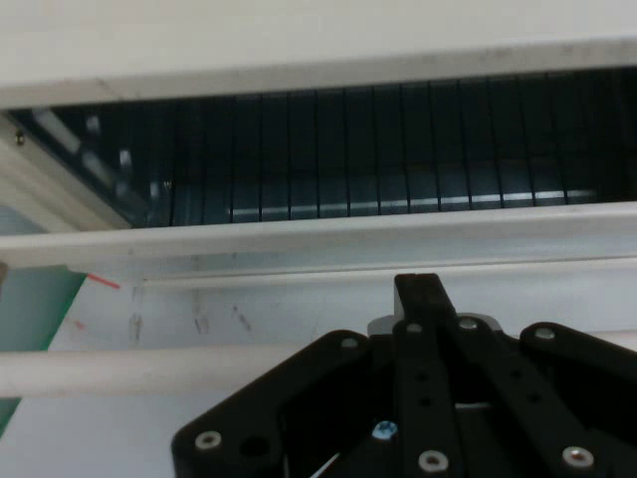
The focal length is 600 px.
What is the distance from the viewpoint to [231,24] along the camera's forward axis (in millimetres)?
214

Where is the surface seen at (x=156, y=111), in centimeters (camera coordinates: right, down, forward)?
(-12.5, -9.8, 46.6)

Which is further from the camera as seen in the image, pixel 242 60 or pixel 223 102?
pixel 223 102

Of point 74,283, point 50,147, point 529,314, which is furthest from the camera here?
point 74,283

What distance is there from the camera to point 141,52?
8.46 inches

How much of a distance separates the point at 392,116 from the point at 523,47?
33.6 centimetres

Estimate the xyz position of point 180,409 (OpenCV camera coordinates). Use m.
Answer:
(-0.112, 0.140, 0.492)

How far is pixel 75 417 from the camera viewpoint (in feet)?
1.642

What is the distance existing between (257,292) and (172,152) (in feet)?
0.449

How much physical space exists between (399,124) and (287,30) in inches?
13.05

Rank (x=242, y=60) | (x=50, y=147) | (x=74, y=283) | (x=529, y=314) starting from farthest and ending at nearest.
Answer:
(x=74, y=283) > (x=529, y=314) > (x=50, y=147) > (x=242, y=60)

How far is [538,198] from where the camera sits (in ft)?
1.628

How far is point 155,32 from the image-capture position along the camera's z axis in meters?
0.217

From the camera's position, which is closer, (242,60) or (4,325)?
(242,60)

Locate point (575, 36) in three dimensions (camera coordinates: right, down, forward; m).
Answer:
(0.084, -0.066, 0.199)

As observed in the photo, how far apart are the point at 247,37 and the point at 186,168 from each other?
324 millimetres

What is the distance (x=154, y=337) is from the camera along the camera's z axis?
51.7 cm

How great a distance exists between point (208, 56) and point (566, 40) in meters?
0.121

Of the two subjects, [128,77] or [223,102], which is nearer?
[128,77]

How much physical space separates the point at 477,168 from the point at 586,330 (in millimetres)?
155

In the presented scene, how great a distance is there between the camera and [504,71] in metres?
0.213

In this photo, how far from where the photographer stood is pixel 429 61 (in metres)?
0.208

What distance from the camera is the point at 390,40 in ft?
0.675
